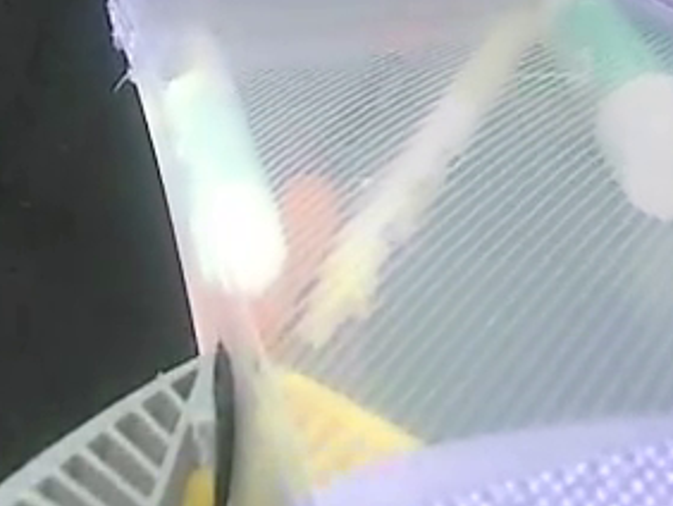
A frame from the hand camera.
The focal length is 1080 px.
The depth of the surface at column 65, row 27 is 0.258 metres.
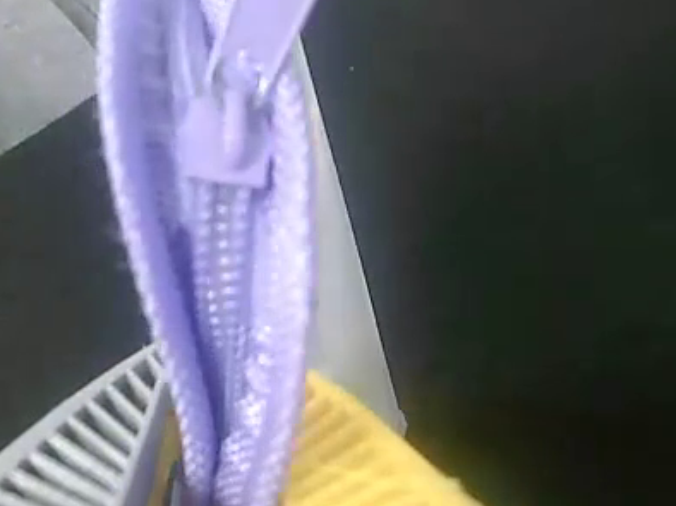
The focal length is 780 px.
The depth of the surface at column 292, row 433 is 0.104 metres.
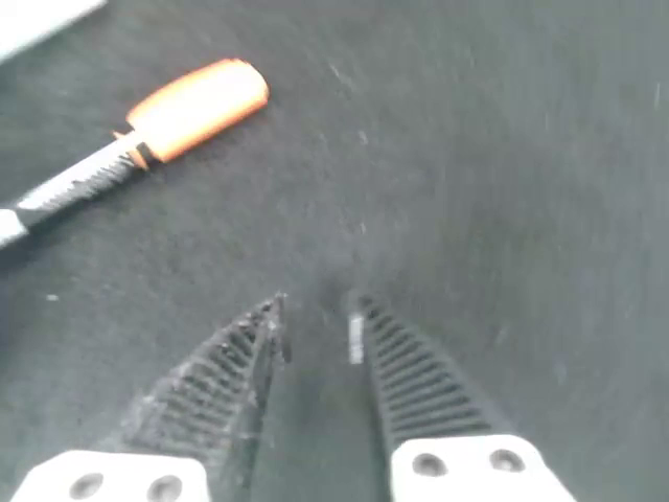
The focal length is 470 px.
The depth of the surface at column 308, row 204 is 0.161 metres.
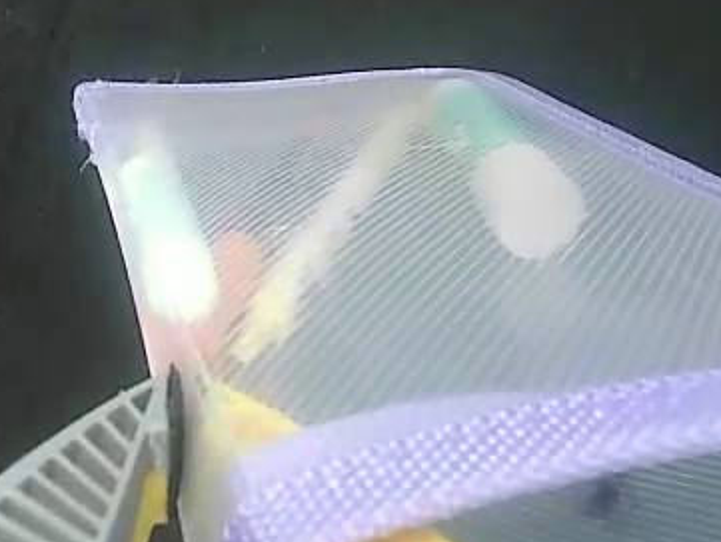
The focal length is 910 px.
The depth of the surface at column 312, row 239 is 0.197 metres.
